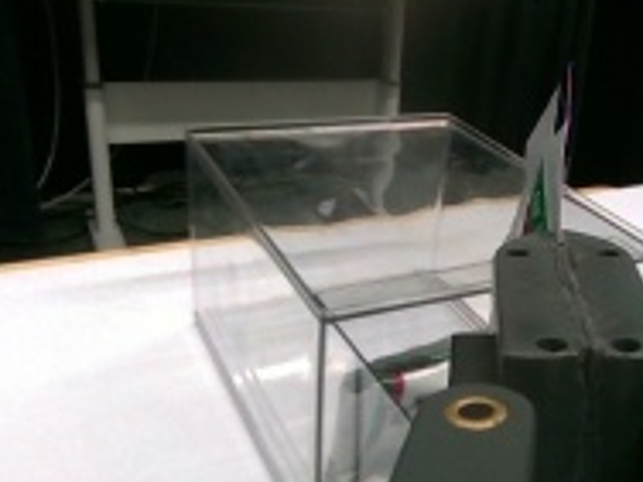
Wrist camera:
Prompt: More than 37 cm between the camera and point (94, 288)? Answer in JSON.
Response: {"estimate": true}

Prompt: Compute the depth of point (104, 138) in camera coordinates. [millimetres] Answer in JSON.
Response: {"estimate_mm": 1782}

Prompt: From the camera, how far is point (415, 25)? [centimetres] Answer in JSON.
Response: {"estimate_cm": 222.4}

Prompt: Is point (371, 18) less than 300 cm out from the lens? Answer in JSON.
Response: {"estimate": true}

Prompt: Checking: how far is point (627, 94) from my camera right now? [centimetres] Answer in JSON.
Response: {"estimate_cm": 151.0}

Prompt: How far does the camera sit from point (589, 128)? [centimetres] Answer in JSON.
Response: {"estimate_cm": 156.8}

